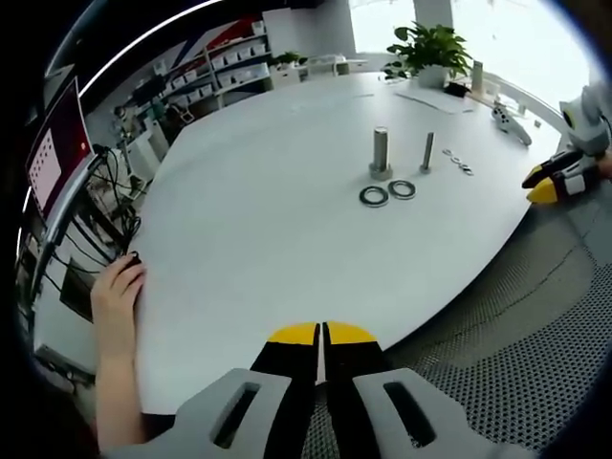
- Give the depth of the spot at pixel (419, 313) relative to the camera.
A: 0.303 m B: 0.441 m C: 0.209 m D: 0.144 m
- D
- How far from the camera would you say the spot at pixel (250, 229) is?
A: 0.235 m B: 0.128 m
- A
- Compared to the spot at pixel (457, 194), how much farther from the lens is the spot at pixel (246, 76)?
A: 1.302 m B: 5.703 m C: 2.131 m D: 3.486 m
- C
- Tell me the distance from the viewpoint to the spot at pixel (424, 266).
A: 0.036 m B: 0.169 m C: 0.364 m D: 0.079 m
- B
- Length of the straight line joining the spot at pixel (424, 266) and the spot at pixel (205, 217)?
A: 0.143 m B: 0.290 m
- B
